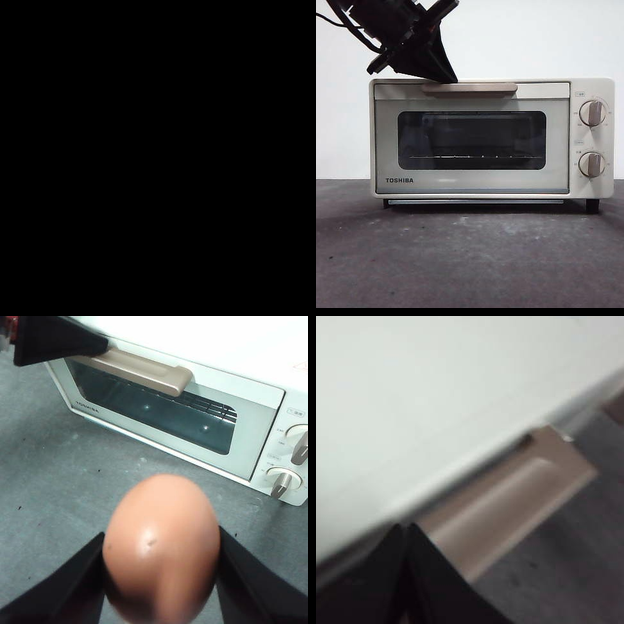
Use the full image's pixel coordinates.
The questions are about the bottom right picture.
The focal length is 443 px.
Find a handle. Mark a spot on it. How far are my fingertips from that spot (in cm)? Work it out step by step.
Where the fingertips would meet: at (410, 535), depth ≈ 12.3 cm
Handle: at (518, 502), depth ≈ 15.0 cm
Ahead = object depth - fingertip depth = 15.0 - 12.3 = 2.7 cm
Right of the fingertips ≈ 3.7 cm
Down from the fingertips ≈ -0.5 cm
Total distance = sqrt(ahead^2 + right^2 + down^2) = sqrt(2.7^2 + 3.7^2 + (-0.5)^2) = 4.6 cm
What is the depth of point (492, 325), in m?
0.181
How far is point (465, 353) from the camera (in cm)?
16.7
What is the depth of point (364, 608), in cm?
8.0
